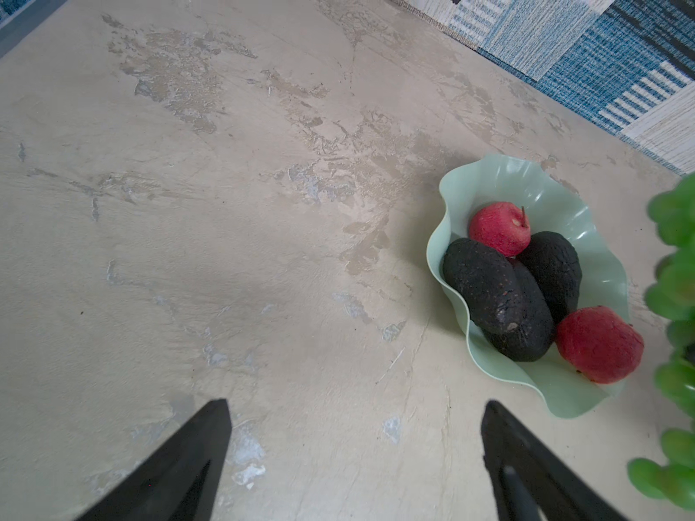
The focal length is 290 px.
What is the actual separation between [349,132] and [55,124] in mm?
247

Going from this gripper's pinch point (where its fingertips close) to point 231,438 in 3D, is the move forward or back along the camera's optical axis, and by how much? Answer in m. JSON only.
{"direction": "forward", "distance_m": 0.104}

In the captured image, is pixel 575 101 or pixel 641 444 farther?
pixel 575 101

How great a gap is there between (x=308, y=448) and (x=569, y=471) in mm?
184

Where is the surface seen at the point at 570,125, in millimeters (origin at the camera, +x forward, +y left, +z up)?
(492, -390, 220)

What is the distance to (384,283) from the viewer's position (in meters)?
0.27

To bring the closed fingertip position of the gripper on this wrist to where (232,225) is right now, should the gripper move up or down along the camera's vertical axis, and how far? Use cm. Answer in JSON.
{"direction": "up", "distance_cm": 7.5}

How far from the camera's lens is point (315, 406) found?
0.22m

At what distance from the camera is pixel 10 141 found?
0.700ft

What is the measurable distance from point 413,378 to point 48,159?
12.72 inches

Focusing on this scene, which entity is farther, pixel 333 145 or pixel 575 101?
pixel 575 101

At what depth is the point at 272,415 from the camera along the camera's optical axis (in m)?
0.21

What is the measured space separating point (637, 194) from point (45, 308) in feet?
2.52

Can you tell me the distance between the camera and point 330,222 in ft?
0.91

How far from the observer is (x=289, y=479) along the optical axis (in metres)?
0.20

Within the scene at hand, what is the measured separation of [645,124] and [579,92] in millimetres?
154

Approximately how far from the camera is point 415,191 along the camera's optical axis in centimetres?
32.4

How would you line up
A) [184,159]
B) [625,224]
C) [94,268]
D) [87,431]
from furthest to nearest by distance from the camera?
[625,224], [184,159], [94,268], [87,431]

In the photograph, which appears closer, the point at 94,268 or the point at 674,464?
the point at 674,464

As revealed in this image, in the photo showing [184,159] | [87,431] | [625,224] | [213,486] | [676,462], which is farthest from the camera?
[625,224]

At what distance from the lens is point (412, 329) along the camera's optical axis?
0.27 meters

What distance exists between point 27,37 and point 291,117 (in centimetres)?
21.7

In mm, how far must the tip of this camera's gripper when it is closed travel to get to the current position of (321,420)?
141

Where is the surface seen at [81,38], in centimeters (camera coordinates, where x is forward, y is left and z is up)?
(25.7, 23.3, 18.3)

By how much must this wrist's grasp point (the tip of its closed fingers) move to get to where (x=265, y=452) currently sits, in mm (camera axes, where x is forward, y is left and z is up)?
(107, 57, -73)

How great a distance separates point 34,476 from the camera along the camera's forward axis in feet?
0.54

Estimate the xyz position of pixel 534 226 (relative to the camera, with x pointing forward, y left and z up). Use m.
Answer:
(0.330, -0.217, 0.037)
